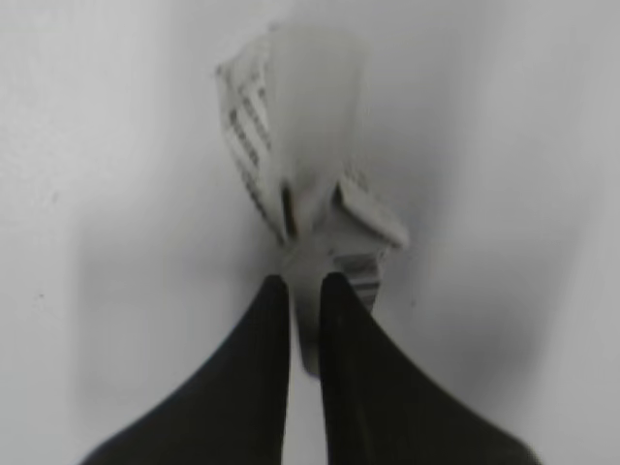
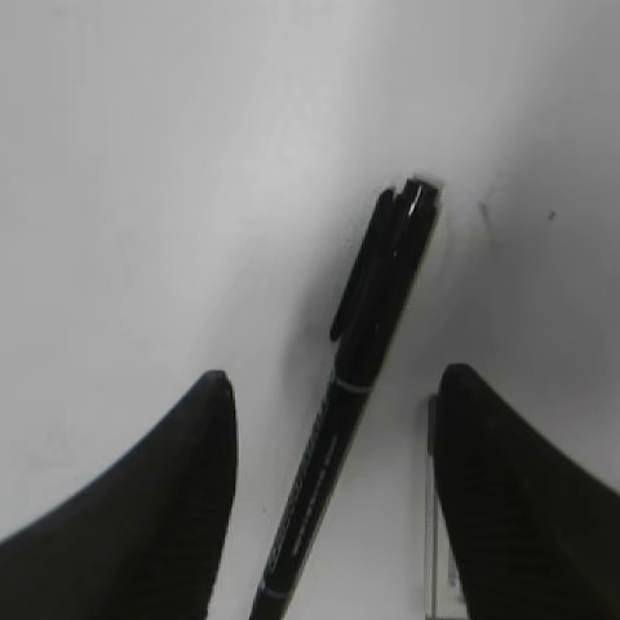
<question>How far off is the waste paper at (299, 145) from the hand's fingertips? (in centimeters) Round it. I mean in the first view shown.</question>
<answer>about 4 cm</answer>
